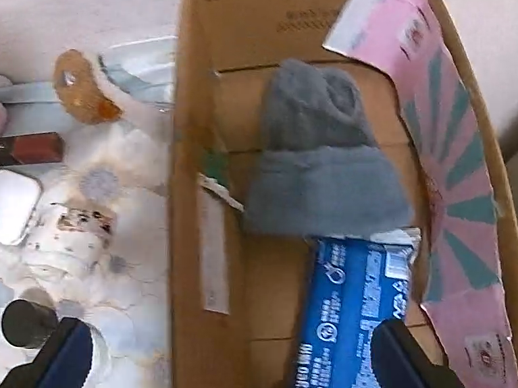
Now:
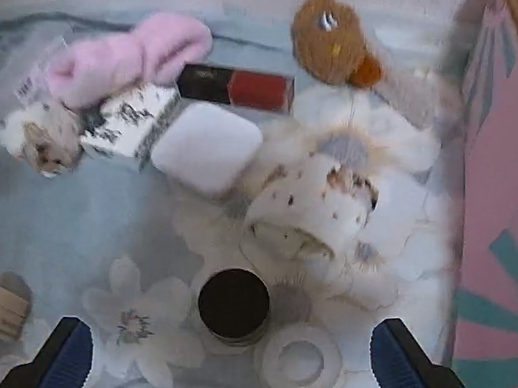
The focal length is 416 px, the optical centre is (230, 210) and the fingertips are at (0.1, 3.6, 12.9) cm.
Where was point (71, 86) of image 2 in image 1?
out of view
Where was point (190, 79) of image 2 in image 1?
out of view
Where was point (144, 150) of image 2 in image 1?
out of view
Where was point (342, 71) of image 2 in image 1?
[89, 116]
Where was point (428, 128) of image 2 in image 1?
[166, 144]
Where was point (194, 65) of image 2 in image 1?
out of view
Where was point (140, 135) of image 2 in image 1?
out of view
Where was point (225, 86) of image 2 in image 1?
[11, 153]
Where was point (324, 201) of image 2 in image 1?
[58, 241]
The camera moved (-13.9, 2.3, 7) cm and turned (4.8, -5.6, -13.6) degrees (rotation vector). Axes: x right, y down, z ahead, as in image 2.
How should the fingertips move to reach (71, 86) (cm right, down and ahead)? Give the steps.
Match in image 1: out of view, so can't triangulate
Depth ≈ 25.5 cm
Right of the camera ≈ -10.7 cm
Down from the camera ≈ -8.3 cm
From the fingertips = (right, down, depth) − fingertips = (-10.7, -8.3, 25.5) − (0.1, 3.6, 12.9) = (-10.8, -11.9, 12.6) cm
Is that point where the fingertips would close? no
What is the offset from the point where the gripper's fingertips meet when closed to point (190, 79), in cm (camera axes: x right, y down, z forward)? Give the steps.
Match in image 1: out of view, so can't triangulate
Depth ≈ 27.0 cm
Right of the camera ≈ -2.7 cm
Down from the camera ≈ -8.9 cm
From the fingertips = (right, down, depth) − fingertips = (-2.7, -8.9, 27.0) − (0.1, 3.6, 12.9) = (-2.8, -12.5, 14.1) cm
Is that point where the fingertips would close? no
